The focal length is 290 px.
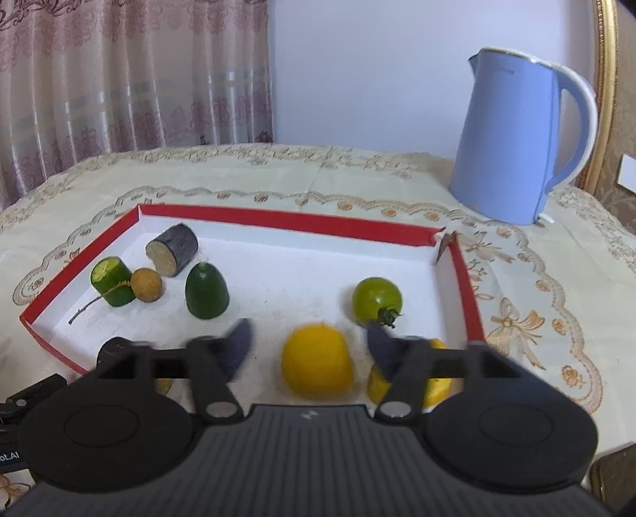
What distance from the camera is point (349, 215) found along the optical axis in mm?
326

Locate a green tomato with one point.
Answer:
[377, 299]

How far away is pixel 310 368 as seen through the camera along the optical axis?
13.7 centimetres

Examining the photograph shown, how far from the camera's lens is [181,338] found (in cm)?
18.4

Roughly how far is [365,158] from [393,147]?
63.0cm

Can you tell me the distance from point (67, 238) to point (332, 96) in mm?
1054

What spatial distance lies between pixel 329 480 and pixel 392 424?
2.1cm

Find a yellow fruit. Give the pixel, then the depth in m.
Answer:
(318,360), 0.138 m

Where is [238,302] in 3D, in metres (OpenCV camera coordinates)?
(-0.052, 0.037, 0.213)

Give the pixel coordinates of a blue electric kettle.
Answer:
[516,139]

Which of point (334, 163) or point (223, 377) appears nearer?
point (223, 377)

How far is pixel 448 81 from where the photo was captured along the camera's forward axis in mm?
811

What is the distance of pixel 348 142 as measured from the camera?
3.709 feet

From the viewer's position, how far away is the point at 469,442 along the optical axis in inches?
1.62

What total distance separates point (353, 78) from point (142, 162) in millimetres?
833

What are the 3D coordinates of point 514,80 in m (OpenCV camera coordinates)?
(0.247, -0.206, 0.247)

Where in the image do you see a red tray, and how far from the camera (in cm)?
(286,222), 26.0 cm

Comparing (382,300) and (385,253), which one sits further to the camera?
(385,253)

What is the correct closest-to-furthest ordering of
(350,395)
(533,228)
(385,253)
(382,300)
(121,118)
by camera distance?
(350,395) → (382,300) → (385,253) → (533,228) → (121,118)

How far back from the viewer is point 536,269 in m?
0.245

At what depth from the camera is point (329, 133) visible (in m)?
1.152
